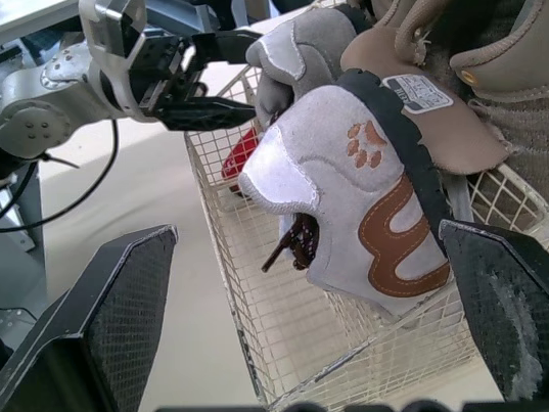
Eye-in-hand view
distance camera the point at (234,125)
Answer in mm. Tell me briefly.
=> Around 315mm.
Answer this for the image: the point at (326,217) closer to the camera than the point at (58,174)?
=> yes
Tell me: the point at (376,173) or the point at (59,119), which is nearer the camera? Answer in a sentence.
=> The point at (376,173) is closer.
From where this photo was taken, how far away is the point at (8,141)? Answer in mm. Tell me briefly.
=> 342mm.
Camera distance of the point at (524,72)? Answer in mm. Answer in a sentence.
=> That's 141mm.
Now find how far the point at (326,217) is from the point at (234,125). Answer in mm. Answer in a sentence.
=> It's about 184mm.
